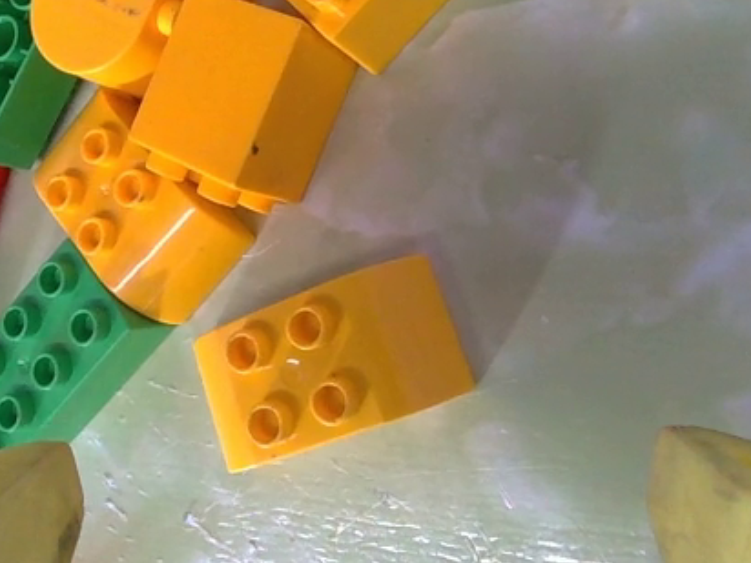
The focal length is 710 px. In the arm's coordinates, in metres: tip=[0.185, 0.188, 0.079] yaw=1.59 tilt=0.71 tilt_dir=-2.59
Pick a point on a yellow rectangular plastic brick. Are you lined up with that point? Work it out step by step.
Yellow rectangular plastic brick: at (354, 354)
Going straight down, the gripper lands at: (489, 402)
Error right in the picture ≈ -0.023 m
Error up in the picture ≈ 0.011 m
Picture right, in the arm's axes = (cos(yaw), sin(yaw)) = (cos(1.59), sin(1.59)) = (-0.019, 1.000)
Picture up, in the arm's axes = (-sin(yaw), cos(yaw)) = (-1.000, -0.019)
Move = error right · picture right + error up · picture up = -0.023 · (-0.019, 1.000) + 0.011 · (-1.000, -0.019) = (-0.011, -0.023) m
Target = tip + move = (0.185, 0.188) + (-0.011, -0.023) = (0.174, 0.165) m
Length of the move = √((-0.011)² + (-0.023)²) = 0.025 m
Lined up (within 0.02 m)? 0.025 ≥ 0.02, so no
